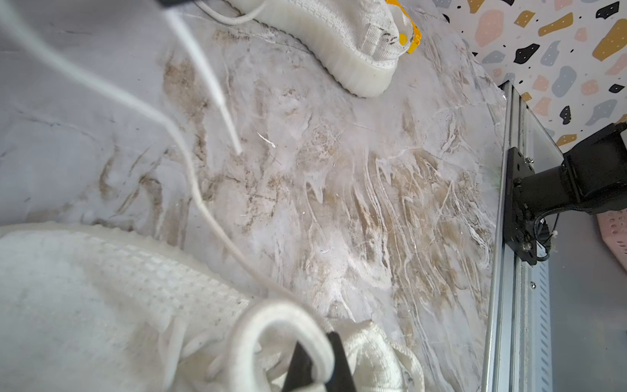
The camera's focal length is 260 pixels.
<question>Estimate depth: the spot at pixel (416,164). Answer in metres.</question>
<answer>Estimated at 0.308 metres.</answer>
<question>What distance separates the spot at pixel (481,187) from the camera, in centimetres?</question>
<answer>I'd estimate 37.4 centimetres.</answer>
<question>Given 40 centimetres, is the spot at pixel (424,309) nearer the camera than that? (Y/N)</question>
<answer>Y.</answer>
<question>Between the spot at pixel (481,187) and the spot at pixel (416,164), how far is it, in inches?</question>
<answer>5.6 inches</answer>
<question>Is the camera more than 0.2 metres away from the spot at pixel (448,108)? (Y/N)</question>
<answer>Y.</answer>
